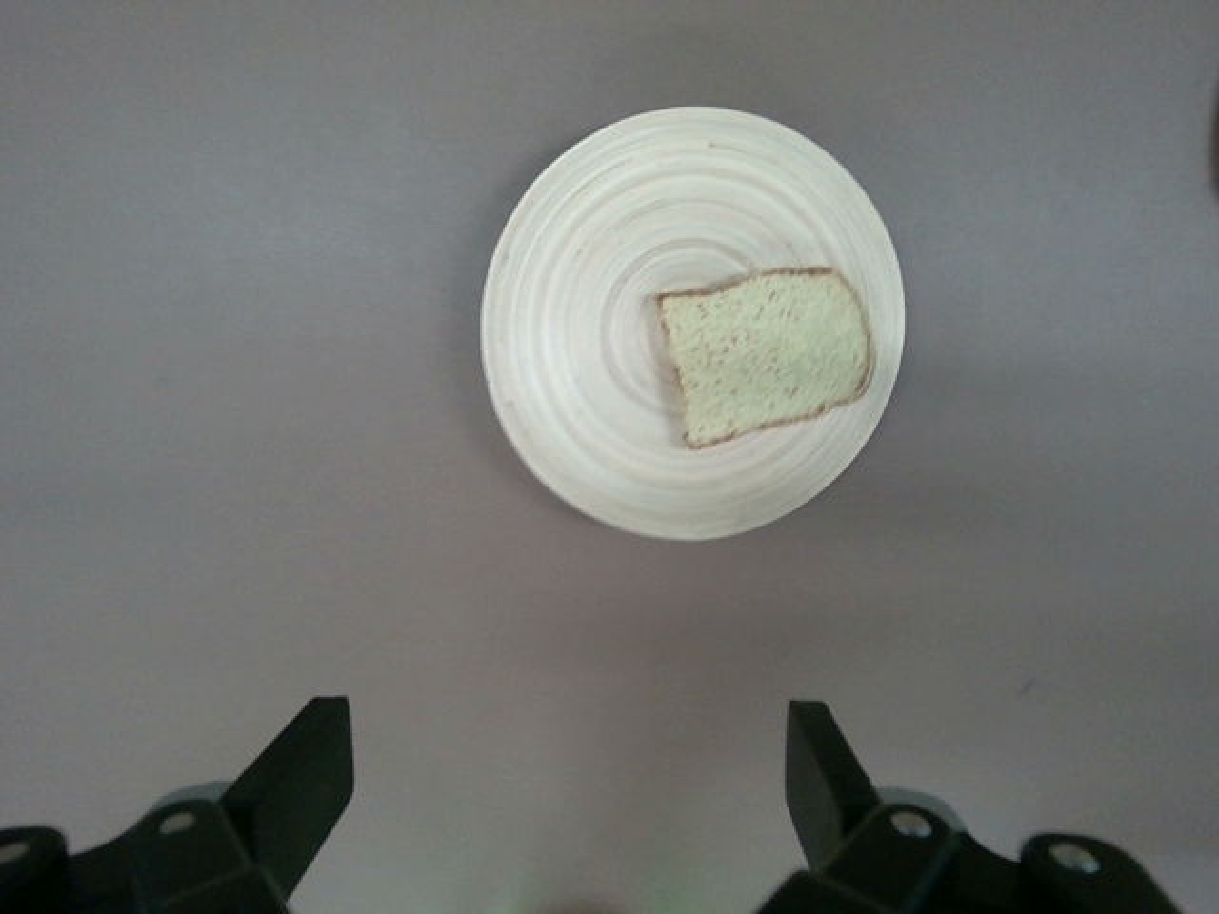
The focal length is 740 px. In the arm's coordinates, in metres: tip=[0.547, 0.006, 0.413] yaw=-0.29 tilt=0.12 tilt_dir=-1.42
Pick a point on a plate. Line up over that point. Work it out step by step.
Plate: pixel (574, 341)
Going straight down, the gripper lands at: (575, 447)
Gap right in the picture ≈ 0.001 m
Gap up in the picture ≈ 0.077 m
Picture right, in the arm's axes = (cos(yaw), sin(yaw)) = (cos(-0.29), sin(-0.29)) = (0.958, -0.286)
Picture up, in the arm's axes = (-sin(yaw), cos(yaw)) = (0.286, 0.958)
Move = gap right × picture right + gap up × picture up = 0.001 × (0.958, -0.286) + 0.077 × (0.286, 0.958) = (0.023, 0.073) m
New position = tip + move = (0.547, 0.006) + (0.023, 0.073) = (0.570, 0.079) m
Distance to move = √(0.023² + 0.073²) = 0.077 m
Lined up already (within 0.02 m)? 0.077 ≥ 0.02, so no
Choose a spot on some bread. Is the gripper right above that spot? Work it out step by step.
Bread: pixel (768, 353)
Going straight down, the gripper lands at: (575, 447)
Gap right in the picture ≈ 0.141 m
Gap up in the picture ≈ 0.068 m
Picture right, in the arm's axes = (cos(yaw), sin(yaw)) = (cos(-0.29), sin(-0.29)) = (0.958, -0.286)
Picture up, in the arm's axes = (-sin(yaw), cos(yaw)) = (0.286, 0.958)
Move = gap right × picture right + gap up × picture up = 0.141 × (0.958, -0.286) + 0.068 × (0.286, 0.958) = (0.155, 0.025) m
New position = tip + move = (0.547, 0.006) + (0.155, 0.025) = (0.702, 0.031) m
Distance to move = √(0.155² + 0.025²) = 0.157 m
Lined up (within 0.02 m)? 0.157 ≥ 0.02, so no
